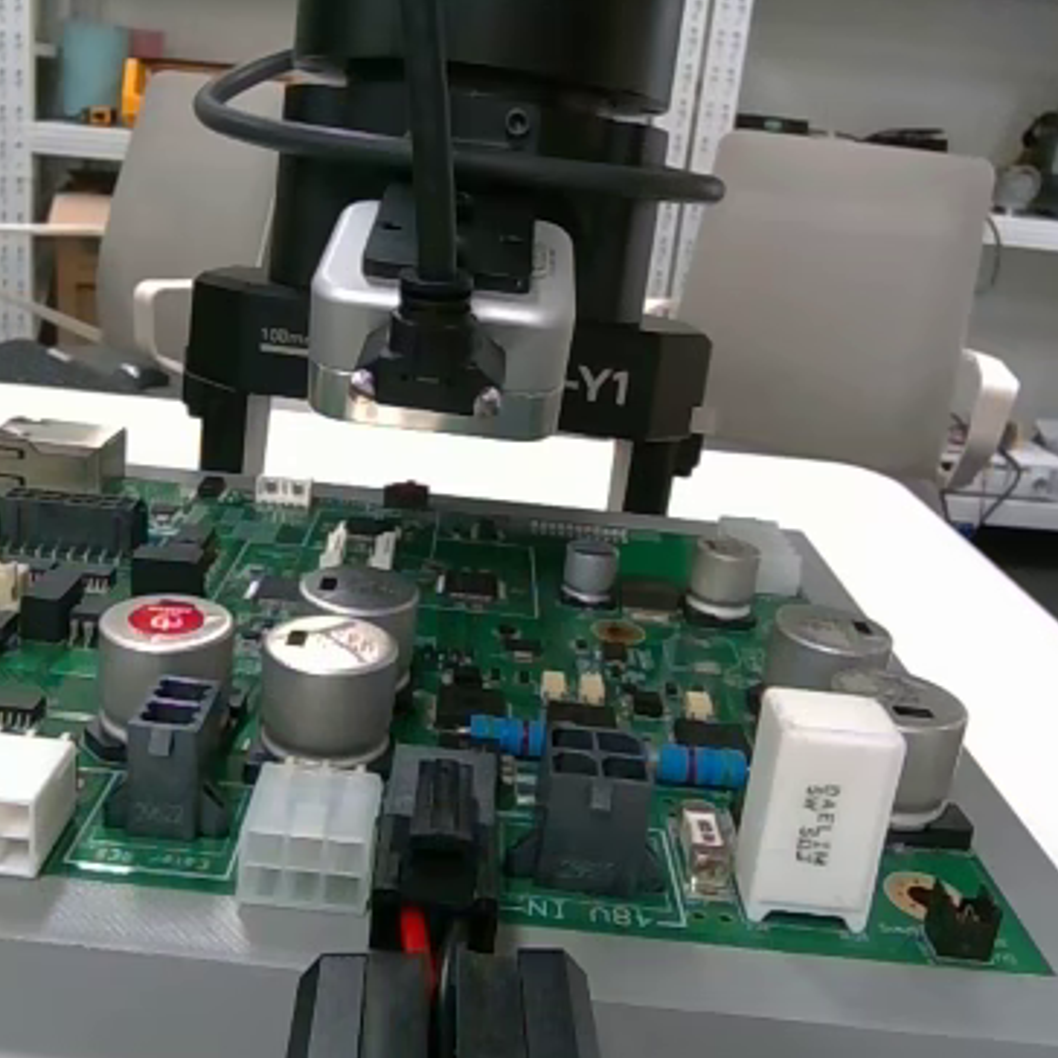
If you average the pixel positions of the white relay and the black plug, is the result to the right or left of the white relay?
left
Would turning the camera right swing it toward or away from the white relay?
toward
